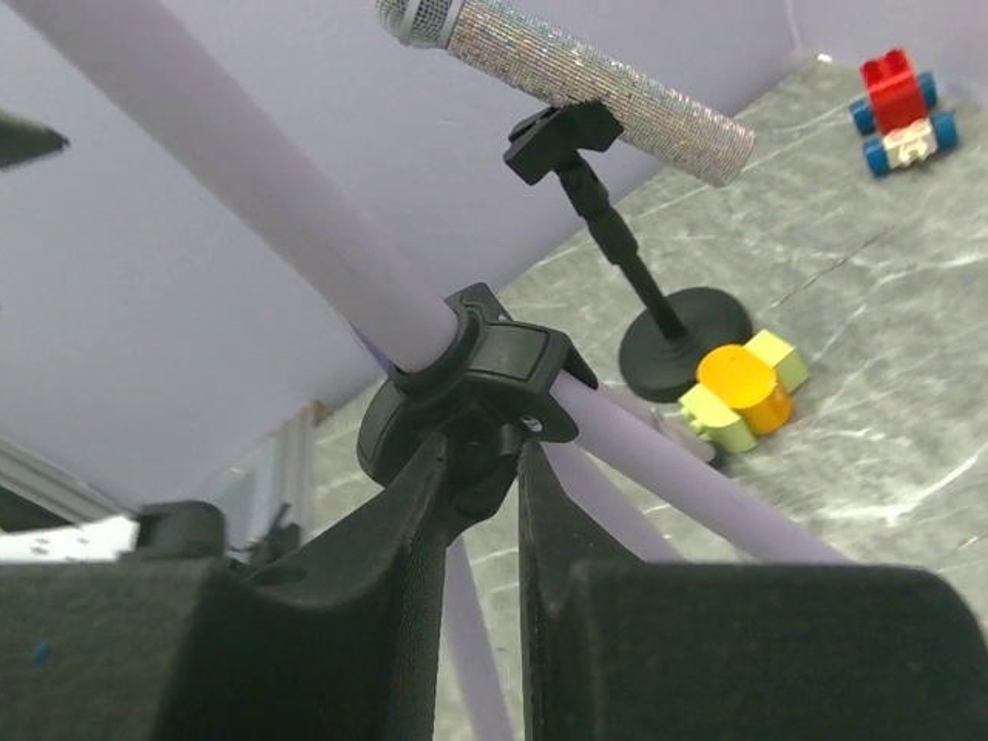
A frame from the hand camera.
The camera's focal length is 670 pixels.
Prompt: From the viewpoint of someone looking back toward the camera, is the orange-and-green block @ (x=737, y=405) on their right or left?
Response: left

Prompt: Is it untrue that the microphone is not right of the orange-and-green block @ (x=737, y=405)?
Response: no

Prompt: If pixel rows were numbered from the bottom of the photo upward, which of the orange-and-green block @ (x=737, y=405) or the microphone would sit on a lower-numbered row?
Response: the orange-and-green block

